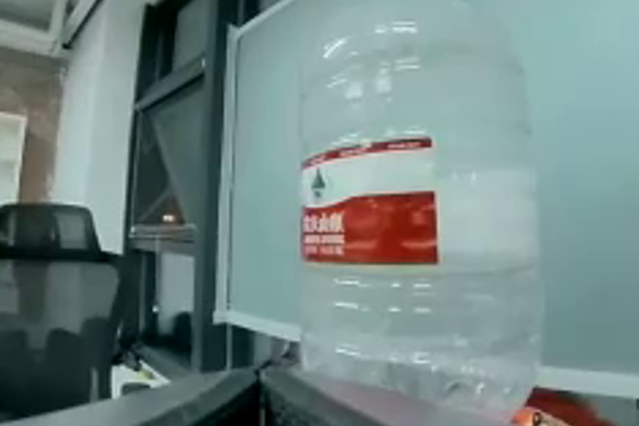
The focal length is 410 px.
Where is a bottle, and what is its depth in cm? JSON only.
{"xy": [419, 178], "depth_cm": 30.8}
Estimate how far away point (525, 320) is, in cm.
29.6
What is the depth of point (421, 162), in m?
0.310
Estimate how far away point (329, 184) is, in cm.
35.8
